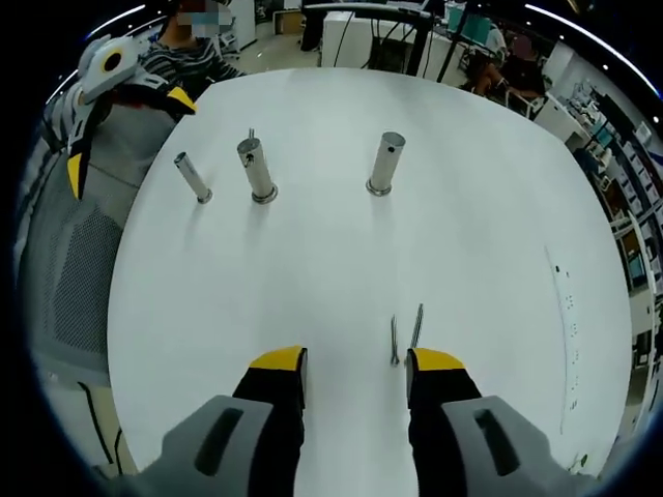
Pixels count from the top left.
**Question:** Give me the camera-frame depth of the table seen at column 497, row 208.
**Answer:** ~22.4 centimeters

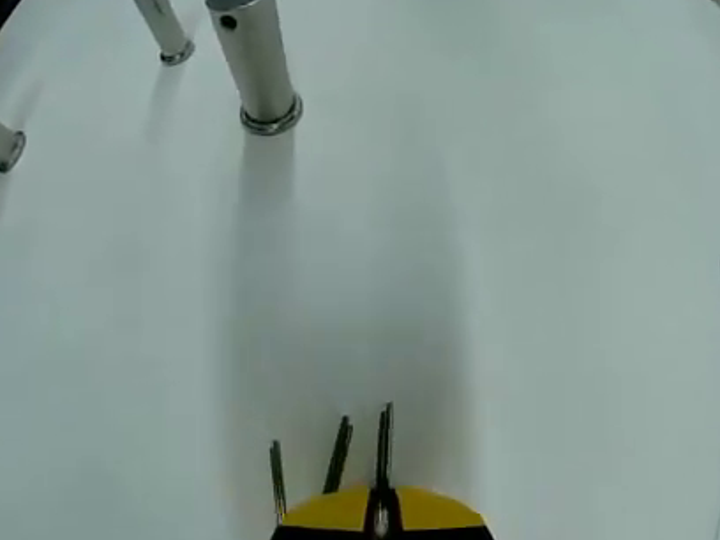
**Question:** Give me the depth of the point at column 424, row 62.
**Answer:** ~15.5 centimeters

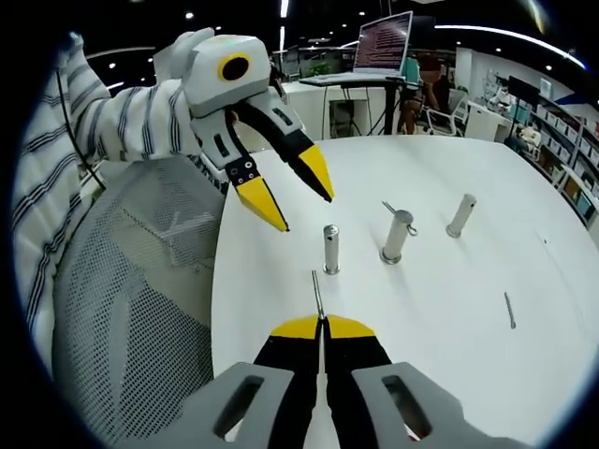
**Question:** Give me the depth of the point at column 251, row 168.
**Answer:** ~14.4 centimeters

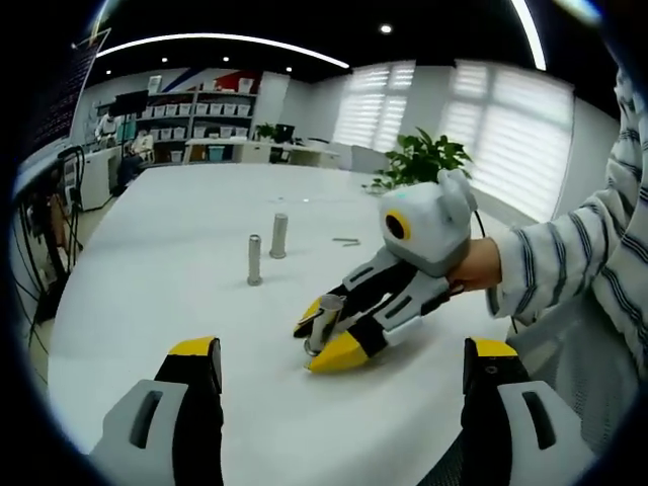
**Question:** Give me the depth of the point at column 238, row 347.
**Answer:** ~16.8 centimeters

